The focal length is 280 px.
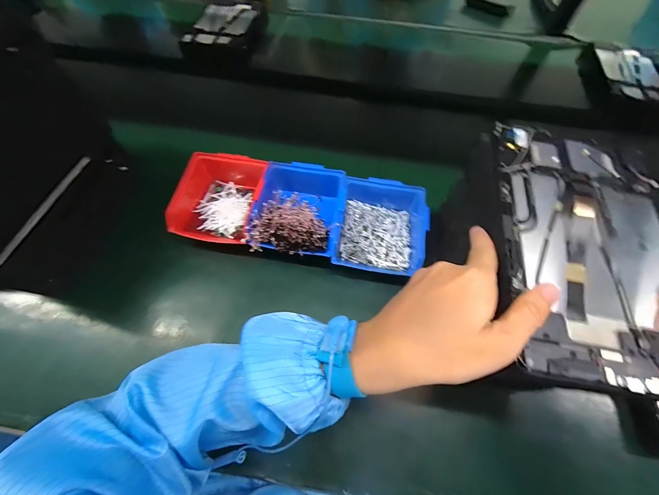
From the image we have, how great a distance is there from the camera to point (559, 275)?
0.741ft

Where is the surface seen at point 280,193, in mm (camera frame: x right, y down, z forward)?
(-85, -93, 486)

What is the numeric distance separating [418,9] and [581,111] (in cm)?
59.2

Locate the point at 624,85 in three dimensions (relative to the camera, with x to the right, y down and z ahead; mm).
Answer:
(668, -365, 634)

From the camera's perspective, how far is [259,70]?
2.826 feet

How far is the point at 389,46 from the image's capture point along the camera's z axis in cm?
113.2

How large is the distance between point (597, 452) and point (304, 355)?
0.398 m

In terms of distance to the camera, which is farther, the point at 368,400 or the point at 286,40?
the point at 286,40

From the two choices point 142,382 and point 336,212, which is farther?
point 336,212

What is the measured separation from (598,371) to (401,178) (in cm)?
129.7

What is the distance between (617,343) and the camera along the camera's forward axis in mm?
201

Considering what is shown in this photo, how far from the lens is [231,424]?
8.35 inches

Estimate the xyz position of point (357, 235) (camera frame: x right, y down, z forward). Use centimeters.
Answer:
(4.3, -1.9, 43.7)

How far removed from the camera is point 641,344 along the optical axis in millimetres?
201

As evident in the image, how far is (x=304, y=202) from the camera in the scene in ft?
1.516

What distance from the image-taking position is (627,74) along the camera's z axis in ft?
2.174

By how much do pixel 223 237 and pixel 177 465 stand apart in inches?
10.67

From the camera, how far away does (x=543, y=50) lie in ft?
2.643

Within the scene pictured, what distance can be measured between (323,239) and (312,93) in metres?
0.904

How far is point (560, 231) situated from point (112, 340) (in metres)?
0.541

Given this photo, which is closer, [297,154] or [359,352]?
[359,352]

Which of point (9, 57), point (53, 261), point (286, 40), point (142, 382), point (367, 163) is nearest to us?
point (142, 382)

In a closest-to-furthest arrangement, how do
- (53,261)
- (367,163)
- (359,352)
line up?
(359,352)
(53,261)
(367,163)
